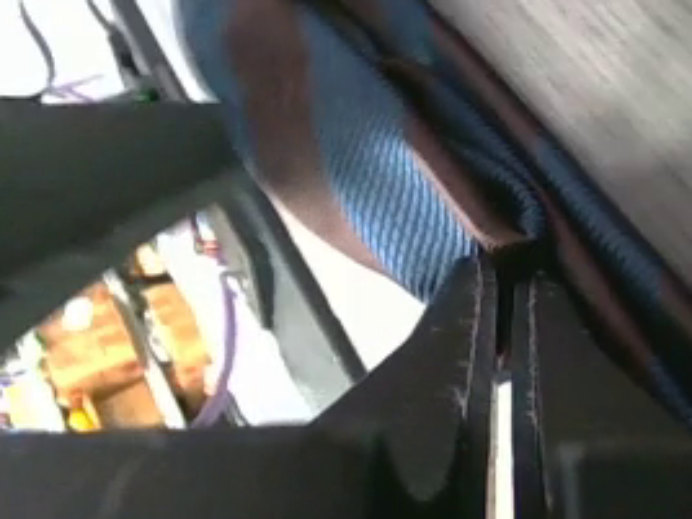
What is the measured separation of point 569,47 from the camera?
0.122 m

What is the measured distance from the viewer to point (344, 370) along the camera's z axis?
38.1cm

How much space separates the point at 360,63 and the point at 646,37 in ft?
0.184

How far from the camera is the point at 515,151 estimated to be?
14.1cm

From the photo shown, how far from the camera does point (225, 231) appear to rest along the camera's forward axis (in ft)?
1.515

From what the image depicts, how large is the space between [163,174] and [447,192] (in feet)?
0.247

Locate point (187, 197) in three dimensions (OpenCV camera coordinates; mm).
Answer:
(-29, -12, 195)

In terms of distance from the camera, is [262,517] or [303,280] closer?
[262,517]

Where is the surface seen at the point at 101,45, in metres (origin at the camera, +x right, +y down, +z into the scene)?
(-0.126, -0.114, 0.552)

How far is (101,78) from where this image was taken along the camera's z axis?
1.825 ft

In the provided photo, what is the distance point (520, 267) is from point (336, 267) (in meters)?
0.185

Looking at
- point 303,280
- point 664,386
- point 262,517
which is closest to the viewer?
point 262,517

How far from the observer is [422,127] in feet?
0.478

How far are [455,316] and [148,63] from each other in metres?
0.406

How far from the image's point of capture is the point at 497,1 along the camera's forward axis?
5.35 inches

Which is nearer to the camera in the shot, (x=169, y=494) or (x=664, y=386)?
(x=169, y=494)

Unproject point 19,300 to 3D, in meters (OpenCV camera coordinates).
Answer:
(-0.053, 0.006, 0.180)

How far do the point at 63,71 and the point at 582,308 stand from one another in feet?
1.567

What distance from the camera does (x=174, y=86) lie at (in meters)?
0.484

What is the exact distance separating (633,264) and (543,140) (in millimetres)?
23

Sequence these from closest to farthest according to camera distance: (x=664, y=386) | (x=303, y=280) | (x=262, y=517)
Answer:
(x=262, y=517)
(x=664, y=386)
(x=303, y=280)

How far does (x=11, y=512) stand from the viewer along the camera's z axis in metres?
0.036
